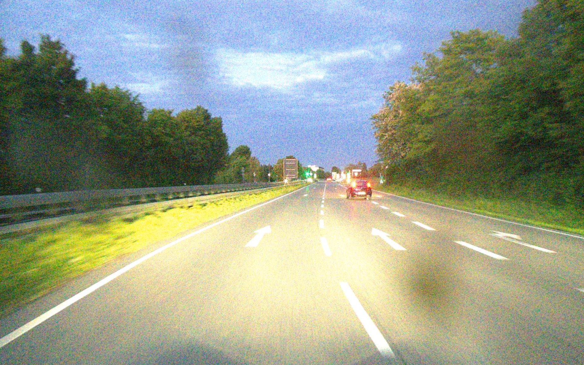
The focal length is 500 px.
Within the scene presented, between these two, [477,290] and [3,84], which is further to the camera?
[3,84]

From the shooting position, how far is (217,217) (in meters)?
19.0

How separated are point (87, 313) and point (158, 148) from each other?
177 ft

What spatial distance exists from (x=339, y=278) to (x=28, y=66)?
3338 cm

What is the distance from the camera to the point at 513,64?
1106 inches

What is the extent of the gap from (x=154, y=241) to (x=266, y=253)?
3.05 meters

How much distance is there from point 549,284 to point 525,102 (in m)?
22.3

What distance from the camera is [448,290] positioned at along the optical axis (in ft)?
23.2

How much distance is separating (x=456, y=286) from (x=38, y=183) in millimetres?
32347

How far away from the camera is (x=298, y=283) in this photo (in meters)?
7.51

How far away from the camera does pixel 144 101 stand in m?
49.3

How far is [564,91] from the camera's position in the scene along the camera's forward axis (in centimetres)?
1893

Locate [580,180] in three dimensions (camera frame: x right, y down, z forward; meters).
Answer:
(13.71, -0.09, 23.77)

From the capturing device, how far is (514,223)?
18299 millimetres

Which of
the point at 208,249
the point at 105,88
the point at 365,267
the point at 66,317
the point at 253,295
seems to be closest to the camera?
the point at 66,317

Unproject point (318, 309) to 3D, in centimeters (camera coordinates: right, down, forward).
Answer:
(33, 147, 610)

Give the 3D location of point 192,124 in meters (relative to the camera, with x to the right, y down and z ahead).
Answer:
(-14.47, -8.09, 73.43)

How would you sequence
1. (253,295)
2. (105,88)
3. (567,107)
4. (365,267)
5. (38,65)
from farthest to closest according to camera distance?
1. (105,88)
2. (38,65)
3. (567,107)
4. (365,267)
5. (253,295)

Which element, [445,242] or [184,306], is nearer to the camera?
[184,306]

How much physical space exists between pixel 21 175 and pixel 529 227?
1140 inches

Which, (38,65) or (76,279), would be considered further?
(38,65)

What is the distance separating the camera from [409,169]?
2711 inches

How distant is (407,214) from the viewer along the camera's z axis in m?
22.4
